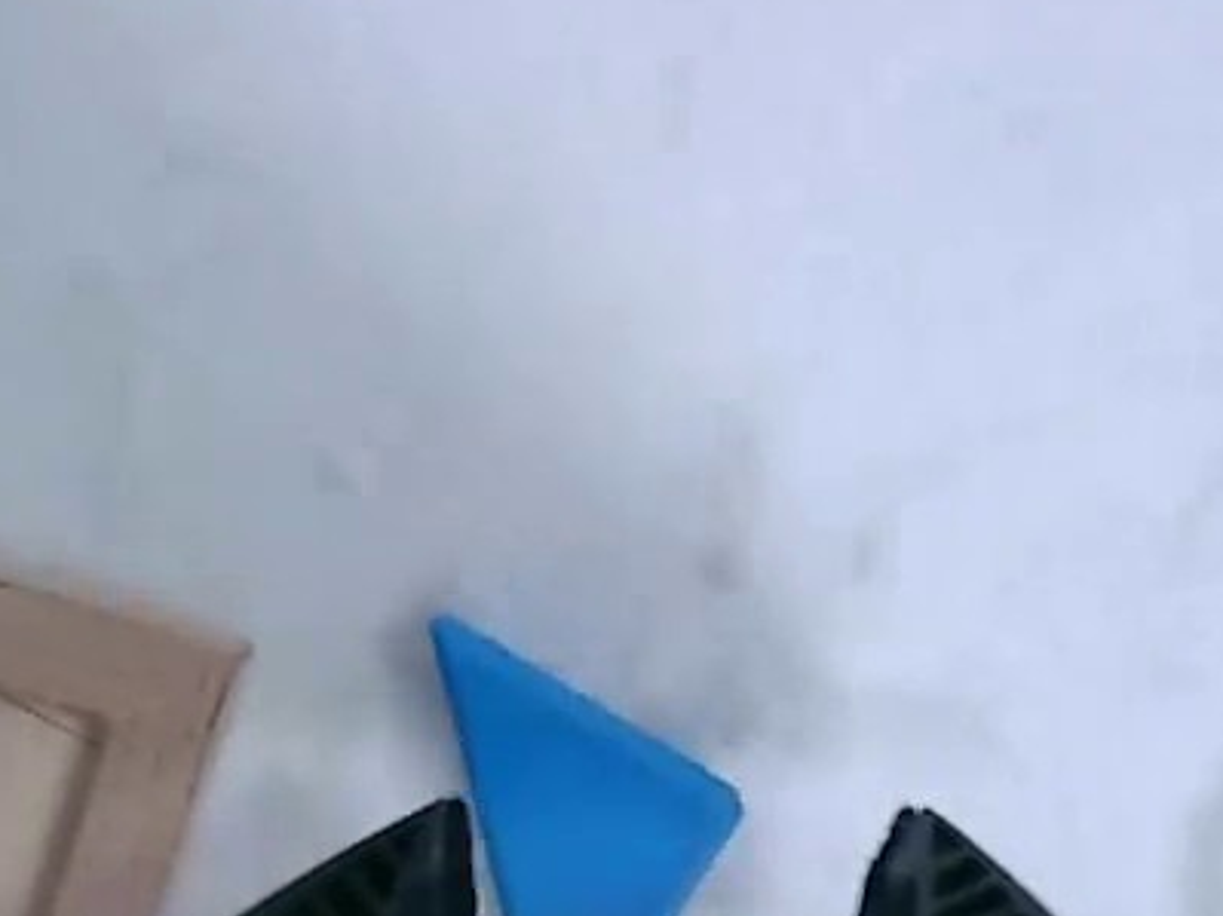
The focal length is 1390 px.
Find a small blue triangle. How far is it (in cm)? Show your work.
Pixel: (608, 825)
Opposite edges: (488, 854), (734, 790)
Span in the image = sqrt((734 - 488)^2 + (854 - 790)^2) = 254 px
Physical span ≈ 2.3 cm
Depth = focal length * physical span / span in the image = 1390 * 2.3 / 254 = 12.6 cm
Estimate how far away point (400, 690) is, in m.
0.135
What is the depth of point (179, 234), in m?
0.128
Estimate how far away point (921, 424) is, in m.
0.128
